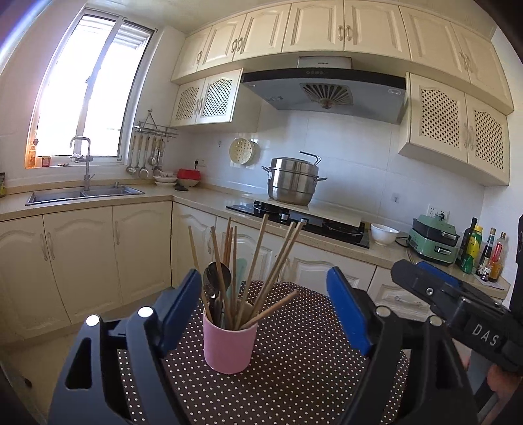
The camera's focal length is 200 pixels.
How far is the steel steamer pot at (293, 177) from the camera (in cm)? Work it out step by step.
Actual size ≈ 29.8 cm
Opposite edges: (267, 187), (318, 174)
Size in pixels = √((318 − 267)² + (187 − 174)²) = 53 px
Depth = focal length × actual size ÷ size in pixels = 200 × 29.8 ÷ 53 = 112.5 cm
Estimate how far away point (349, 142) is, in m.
1.20
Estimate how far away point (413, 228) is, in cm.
90.0
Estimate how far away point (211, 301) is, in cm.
27.8
